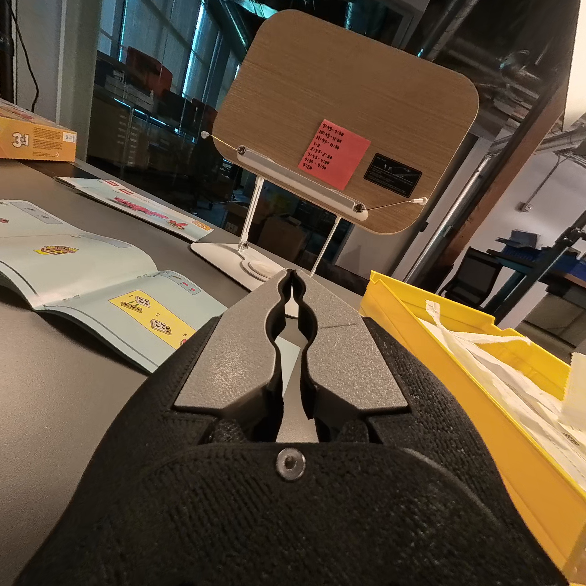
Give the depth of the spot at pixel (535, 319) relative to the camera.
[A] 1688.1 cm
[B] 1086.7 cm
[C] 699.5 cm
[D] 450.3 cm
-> D
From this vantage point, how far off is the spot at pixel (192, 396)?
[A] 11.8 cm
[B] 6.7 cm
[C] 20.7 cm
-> B
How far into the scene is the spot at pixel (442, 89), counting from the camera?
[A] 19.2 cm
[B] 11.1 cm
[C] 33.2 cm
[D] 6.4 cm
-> C
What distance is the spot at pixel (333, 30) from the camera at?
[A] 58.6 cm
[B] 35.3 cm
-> B
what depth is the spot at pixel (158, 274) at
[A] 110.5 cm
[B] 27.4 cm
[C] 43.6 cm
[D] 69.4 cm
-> B
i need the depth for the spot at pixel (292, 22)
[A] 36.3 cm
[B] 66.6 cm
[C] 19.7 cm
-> A
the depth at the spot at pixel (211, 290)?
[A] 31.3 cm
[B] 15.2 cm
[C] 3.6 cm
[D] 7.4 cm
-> A
